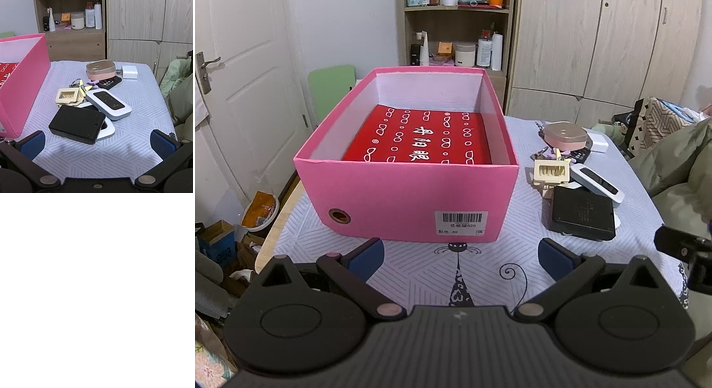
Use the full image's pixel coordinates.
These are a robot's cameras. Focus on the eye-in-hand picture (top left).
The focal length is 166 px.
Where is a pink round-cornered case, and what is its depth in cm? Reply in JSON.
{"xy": [100, 69], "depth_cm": 40.2}
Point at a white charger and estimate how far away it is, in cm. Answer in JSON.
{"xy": [129, 72], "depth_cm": 42.3}
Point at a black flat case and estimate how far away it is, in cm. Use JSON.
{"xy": [76, 124], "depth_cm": 27.2}
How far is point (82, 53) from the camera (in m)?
1.199
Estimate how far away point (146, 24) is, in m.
1.014
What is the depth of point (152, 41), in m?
1.084
